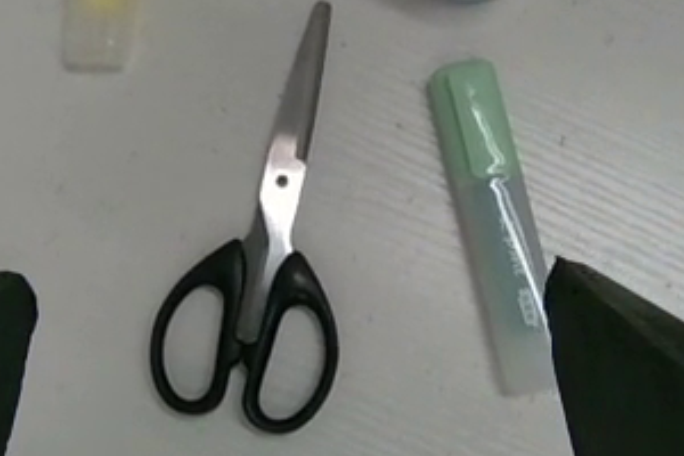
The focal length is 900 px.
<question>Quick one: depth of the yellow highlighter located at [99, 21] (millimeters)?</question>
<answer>334 mm from the camera.</answer>
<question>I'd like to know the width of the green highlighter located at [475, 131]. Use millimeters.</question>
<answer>23 mm or so.</answer>
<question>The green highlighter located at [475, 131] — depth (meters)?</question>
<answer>Roughly 0.314 m from the viewpoint.</answer>
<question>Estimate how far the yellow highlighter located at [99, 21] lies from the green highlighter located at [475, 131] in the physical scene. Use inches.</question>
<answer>Best guess: 5.7 in.</answer>
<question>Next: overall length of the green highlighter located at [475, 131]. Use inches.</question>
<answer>I'd put the green highlighter located at [475, 131] at 4.6 in.</answer>
